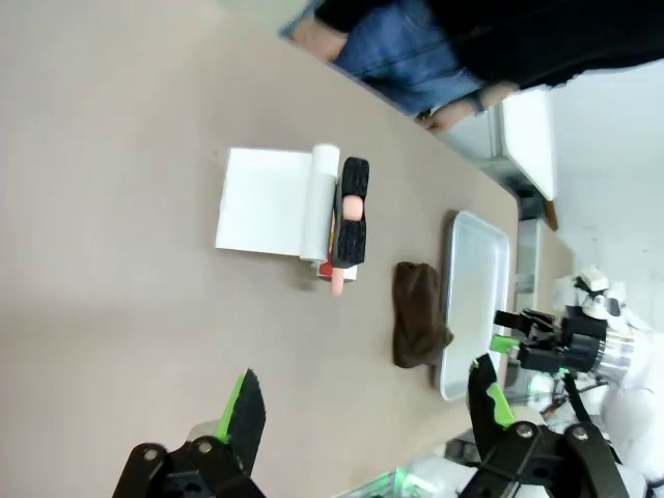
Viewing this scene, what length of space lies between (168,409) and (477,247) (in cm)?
67.9

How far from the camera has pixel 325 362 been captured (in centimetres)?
46.2

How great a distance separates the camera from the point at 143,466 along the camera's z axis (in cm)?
8.5

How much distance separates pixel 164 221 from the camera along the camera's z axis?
320 mm

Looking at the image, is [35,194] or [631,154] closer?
[35,194]

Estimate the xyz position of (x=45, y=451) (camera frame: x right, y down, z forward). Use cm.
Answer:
(-24.9, 17.1, 22.5)

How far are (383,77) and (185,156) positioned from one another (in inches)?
17.87

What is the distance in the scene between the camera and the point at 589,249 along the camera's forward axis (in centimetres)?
312.7

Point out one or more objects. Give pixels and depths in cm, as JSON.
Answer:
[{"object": "roller", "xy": [337, 222], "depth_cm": 28.8}, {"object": "cloth", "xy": [417, 328], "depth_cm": 55.3}]

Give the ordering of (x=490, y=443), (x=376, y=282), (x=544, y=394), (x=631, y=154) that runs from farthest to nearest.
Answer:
(x=631, y=154), (x=544, y=394), (x=376, y=282), (x=490, y=443)

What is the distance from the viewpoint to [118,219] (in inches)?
11.41

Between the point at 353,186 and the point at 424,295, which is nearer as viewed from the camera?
the point at 353,186

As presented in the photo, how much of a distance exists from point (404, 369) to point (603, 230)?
3569 millimetres

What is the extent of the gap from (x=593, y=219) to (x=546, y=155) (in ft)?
8.29

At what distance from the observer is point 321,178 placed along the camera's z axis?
34.1cm

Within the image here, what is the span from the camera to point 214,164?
35.5 cm

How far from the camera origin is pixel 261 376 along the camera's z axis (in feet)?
1.30

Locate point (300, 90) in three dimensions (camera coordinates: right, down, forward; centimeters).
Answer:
(-3.9, -19.9, 42.9)
